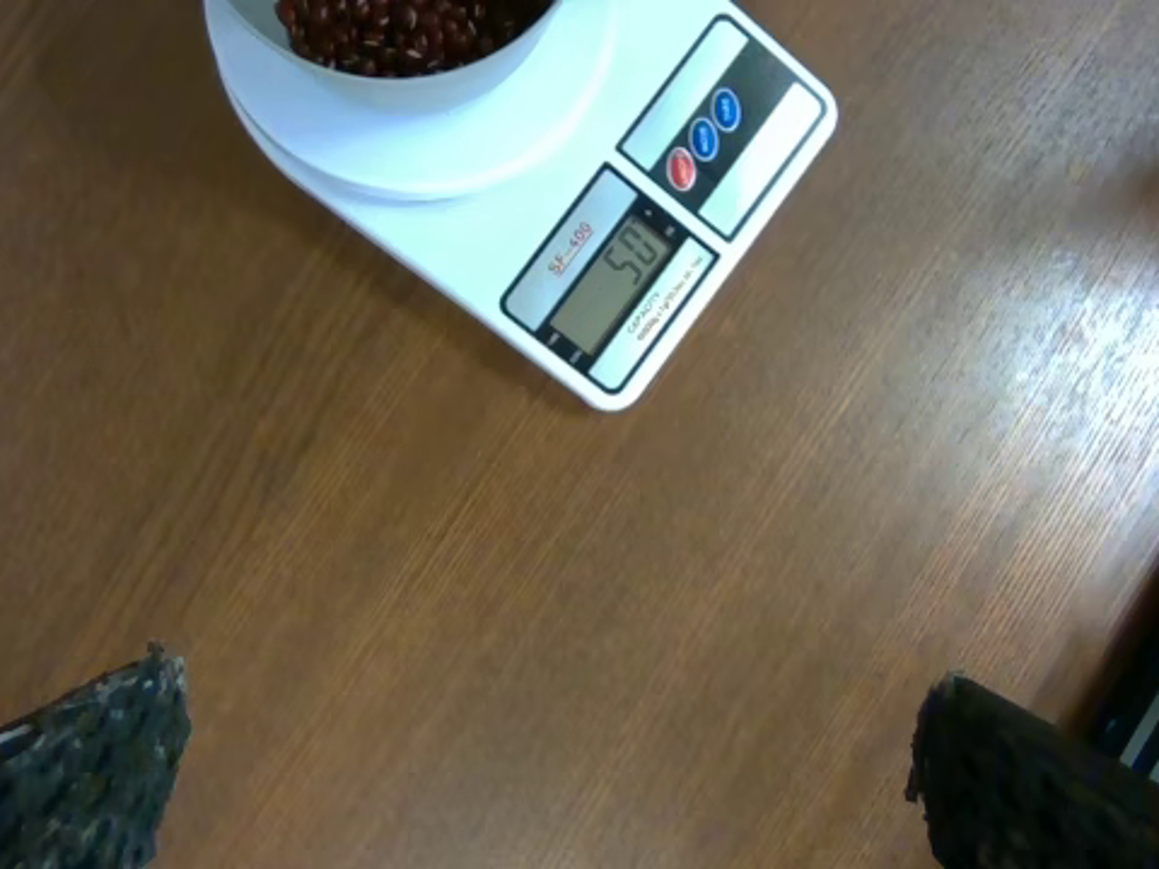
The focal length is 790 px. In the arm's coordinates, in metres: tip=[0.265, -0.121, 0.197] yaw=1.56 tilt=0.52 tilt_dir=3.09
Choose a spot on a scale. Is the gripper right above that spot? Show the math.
Scale: at (571, 196)
Going straight down, the gripper lands at: (548, 556)
Error right in the picture ≈ 0.008 m
Error up in the picture ≈ 0.133 m
Picture right, in the arm's axes = (cos(yaw), sin(yaw)) = (cos(1.56), sin(1.56)) = (0.011, 1.000)
Picture up, in the arm's axes = (-sin(yaw), cos(yaw)) = (-1.000, 0.011)
Move = error right × picture right + error up × picture up = 0.008 × (0.011, 1.000) + 0.133 × (-1.000, 0.011) = (-0.133, 0.009) m
Target = tip + move = (0.265, -0.121) + (-0.133, 0.009) = (0.132, -0.112) m
Length of the move = √((-0.133)² + 0.009²) = 0.133 m
Lined up (within 0.02 m)? 0.133 ≥ 0.02, so no
